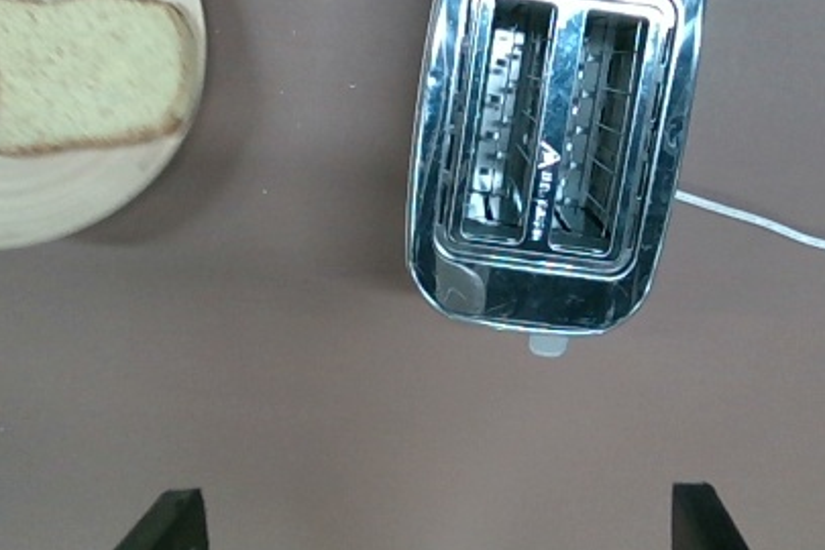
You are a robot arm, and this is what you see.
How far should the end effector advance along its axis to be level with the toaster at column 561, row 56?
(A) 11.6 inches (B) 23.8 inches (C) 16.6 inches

A

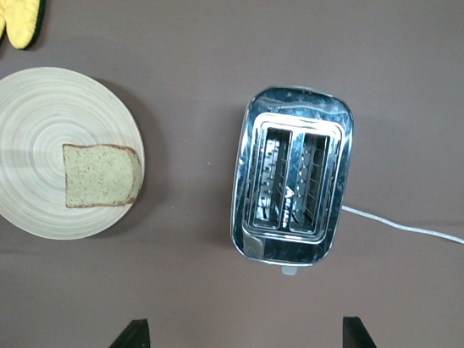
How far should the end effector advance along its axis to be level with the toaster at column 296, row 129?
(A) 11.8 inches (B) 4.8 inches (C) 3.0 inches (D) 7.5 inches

A

